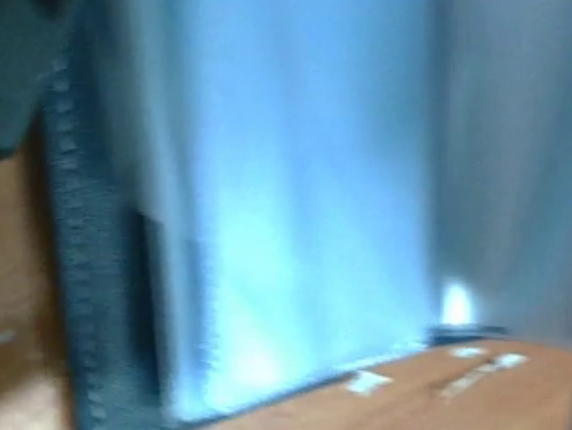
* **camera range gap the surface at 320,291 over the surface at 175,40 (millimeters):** 24
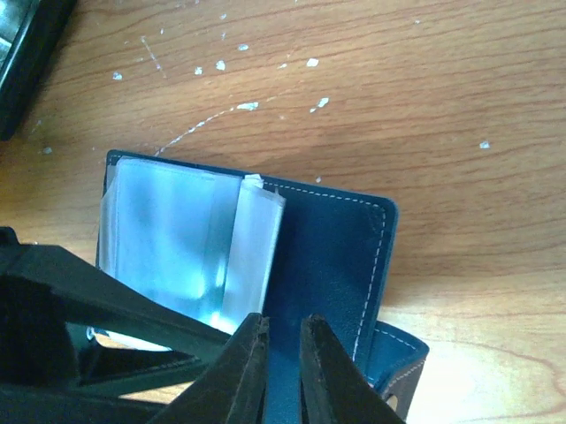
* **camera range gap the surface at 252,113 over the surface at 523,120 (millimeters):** 37
